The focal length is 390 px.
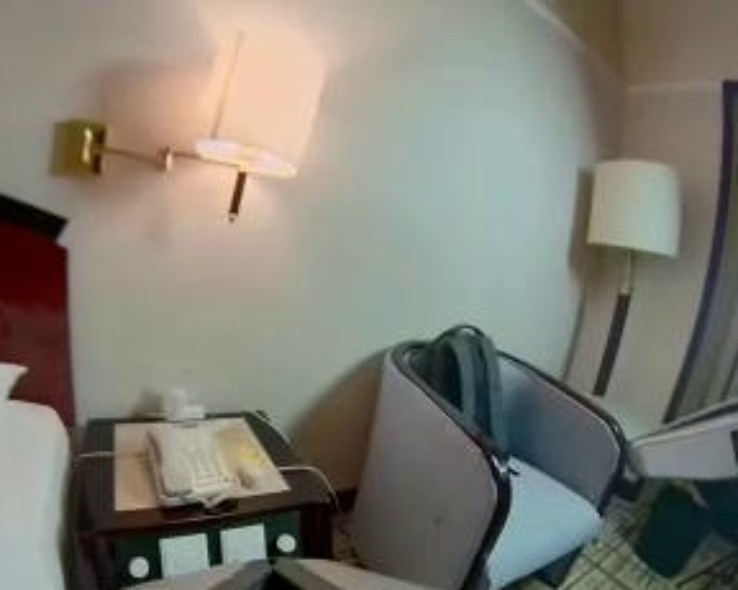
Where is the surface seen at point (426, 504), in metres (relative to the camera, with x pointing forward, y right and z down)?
(0.943, 0.171, 0.537)

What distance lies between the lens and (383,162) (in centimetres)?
121.6

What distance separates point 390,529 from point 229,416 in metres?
0.60

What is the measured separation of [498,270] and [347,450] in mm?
937

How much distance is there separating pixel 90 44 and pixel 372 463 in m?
1.41

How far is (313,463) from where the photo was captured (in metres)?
1.27

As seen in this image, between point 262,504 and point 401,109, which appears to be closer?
point 262,504

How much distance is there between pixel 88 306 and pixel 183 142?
47.1cm

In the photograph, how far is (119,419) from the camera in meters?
0.83

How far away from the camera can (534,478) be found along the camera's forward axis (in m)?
1.24

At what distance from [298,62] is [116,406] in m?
0.96

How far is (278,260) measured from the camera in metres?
1.07

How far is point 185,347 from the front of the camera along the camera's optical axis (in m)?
0.95

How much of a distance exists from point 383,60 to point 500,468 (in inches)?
45.93

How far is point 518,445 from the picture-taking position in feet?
4.62

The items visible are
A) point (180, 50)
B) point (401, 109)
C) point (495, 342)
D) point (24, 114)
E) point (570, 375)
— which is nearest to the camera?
point (24, 114)

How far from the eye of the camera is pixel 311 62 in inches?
32.16

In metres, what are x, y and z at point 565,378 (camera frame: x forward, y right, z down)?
(2.197, 1.147, 0.445)

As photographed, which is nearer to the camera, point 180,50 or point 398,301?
point 180,50

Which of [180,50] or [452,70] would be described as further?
[452,70]

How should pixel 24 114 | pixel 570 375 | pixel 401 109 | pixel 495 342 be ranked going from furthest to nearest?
pixel 570 375 > pixel 495 342 > pixel 401 109 > pixel 24 114

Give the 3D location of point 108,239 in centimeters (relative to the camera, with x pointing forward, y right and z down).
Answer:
(79.4, -60.5, -15.2)

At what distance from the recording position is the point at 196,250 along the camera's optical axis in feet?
3.04
